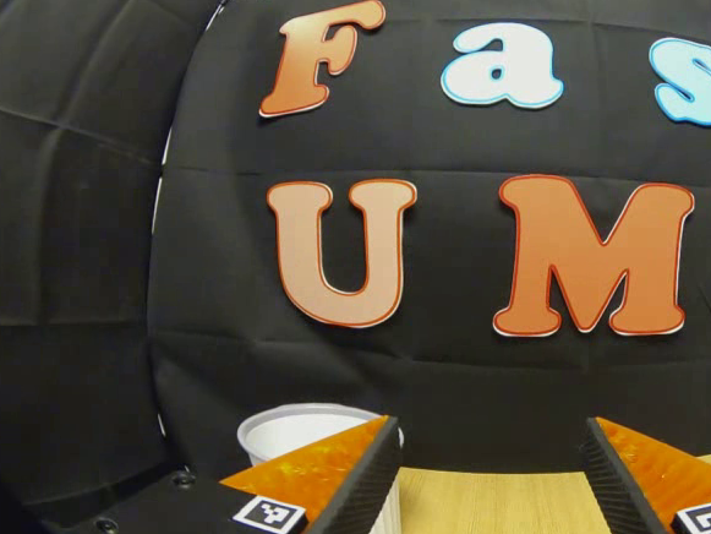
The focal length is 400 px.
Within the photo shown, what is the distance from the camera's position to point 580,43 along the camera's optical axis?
1.770ft

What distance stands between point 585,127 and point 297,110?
54.9 cm

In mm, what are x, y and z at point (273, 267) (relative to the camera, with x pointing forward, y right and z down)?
(741, -159, 3)

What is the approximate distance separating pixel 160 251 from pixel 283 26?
625mm

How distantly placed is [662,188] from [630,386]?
0.411 meters

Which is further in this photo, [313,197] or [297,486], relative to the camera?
[313,197]

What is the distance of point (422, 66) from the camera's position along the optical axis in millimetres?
641

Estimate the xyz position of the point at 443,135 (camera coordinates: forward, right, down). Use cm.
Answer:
(62.8, 14.2, -25.8)

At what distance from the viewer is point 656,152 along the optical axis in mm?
501

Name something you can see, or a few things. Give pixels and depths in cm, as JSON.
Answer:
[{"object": "wood-grain desk", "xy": [466, 533], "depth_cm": 48.7}]

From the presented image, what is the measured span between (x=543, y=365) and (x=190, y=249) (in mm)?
734

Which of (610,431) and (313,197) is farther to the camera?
(313,197)

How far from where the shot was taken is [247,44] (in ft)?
2.553

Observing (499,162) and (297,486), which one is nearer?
(297,486)

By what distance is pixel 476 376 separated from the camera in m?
0.622

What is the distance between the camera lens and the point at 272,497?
8.9cm

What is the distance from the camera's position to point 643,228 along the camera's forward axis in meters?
0.512

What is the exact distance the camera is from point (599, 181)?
541mm
